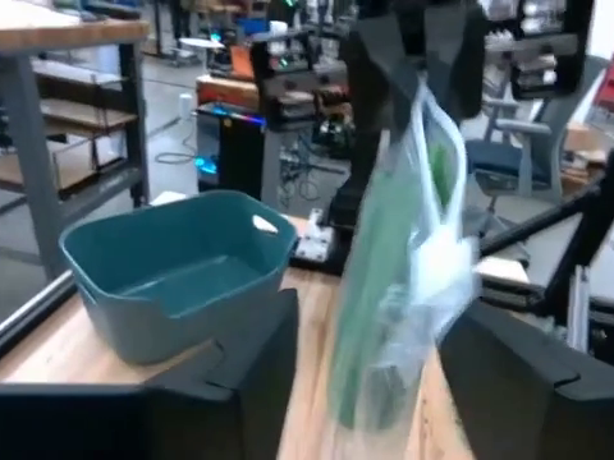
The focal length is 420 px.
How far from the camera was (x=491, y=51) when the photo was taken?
227 mm

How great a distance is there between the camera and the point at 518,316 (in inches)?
26.98

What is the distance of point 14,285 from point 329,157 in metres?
2.443

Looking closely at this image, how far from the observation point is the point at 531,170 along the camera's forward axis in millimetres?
2253

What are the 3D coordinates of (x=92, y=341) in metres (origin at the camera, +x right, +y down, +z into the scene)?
(-0.273, 0.143, 0.541)

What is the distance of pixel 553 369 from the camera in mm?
60

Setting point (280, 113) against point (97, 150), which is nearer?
point (280, 113)

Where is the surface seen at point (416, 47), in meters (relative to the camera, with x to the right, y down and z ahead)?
(0.064, -0.106, 0.237)

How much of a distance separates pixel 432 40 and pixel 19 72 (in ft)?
4.505

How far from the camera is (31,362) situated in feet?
1.653

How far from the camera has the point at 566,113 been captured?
6.905 ft

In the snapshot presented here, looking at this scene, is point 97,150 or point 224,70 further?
point 224,70

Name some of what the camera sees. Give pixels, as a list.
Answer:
- green bandage (383,276)

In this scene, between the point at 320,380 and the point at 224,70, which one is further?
the point at 224,70

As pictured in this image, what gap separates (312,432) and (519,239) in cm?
43.4

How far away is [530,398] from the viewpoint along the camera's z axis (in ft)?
0.203

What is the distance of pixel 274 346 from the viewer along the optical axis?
0.076 metres

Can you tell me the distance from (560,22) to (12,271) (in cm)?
227.7
